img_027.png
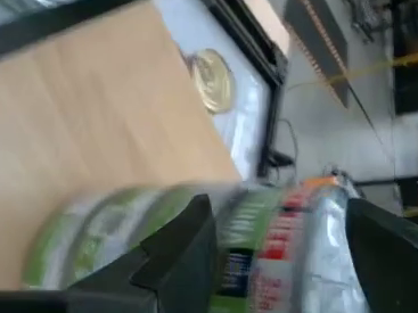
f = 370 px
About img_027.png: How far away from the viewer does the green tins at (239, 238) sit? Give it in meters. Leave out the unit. 0.11
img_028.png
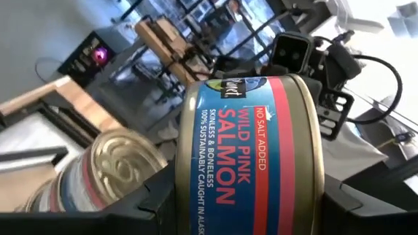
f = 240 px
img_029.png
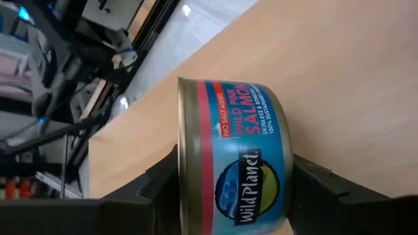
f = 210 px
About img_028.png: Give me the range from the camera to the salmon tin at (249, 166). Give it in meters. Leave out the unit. 0.07
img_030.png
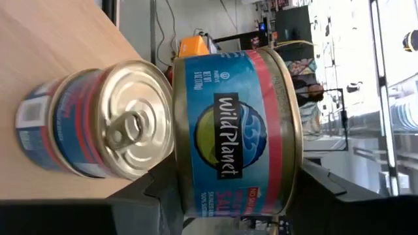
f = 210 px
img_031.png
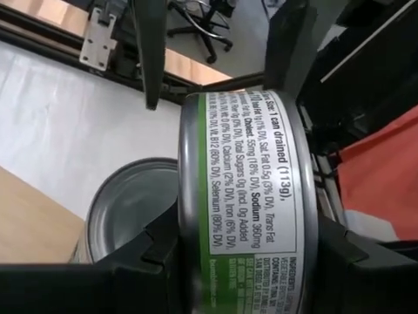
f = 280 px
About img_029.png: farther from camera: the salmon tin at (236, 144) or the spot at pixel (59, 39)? spot at pixel (59, 39)
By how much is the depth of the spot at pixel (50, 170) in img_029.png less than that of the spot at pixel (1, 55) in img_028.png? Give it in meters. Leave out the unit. 0.84
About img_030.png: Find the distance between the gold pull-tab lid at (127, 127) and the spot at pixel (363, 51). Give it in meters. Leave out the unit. 4.26
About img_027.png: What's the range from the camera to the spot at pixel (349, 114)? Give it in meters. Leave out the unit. 3.78
